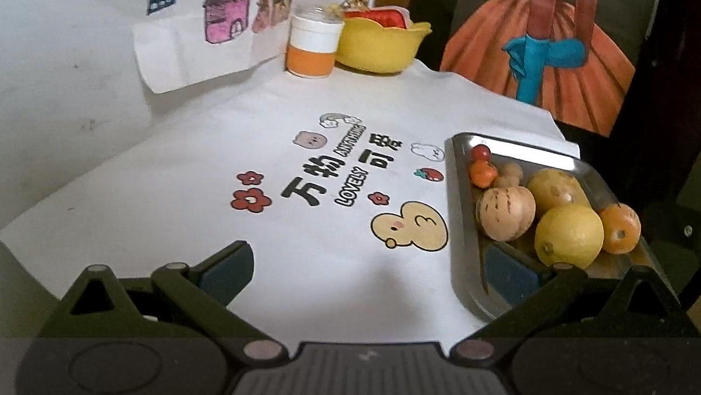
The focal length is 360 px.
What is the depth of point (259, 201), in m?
0.266
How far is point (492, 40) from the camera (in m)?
0.938
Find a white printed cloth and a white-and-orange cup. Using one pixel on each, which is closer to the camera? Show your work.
White printed cloth: pixel (268, 170), depth ≈ 30.7 cm
White-and-orange cup: pixel (315, 47), depth ≈ 53.6 cm
Compare the depths: 30.7 < 53.6
Closer: white printed cloth
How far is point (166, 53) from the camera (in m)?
0.290
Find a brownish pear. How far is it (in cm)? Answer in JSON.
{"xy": [557, 189], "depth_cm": 28.8}
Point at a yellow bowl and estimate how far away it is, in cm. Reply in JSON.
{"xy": [381, 47], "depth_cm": 59.7}
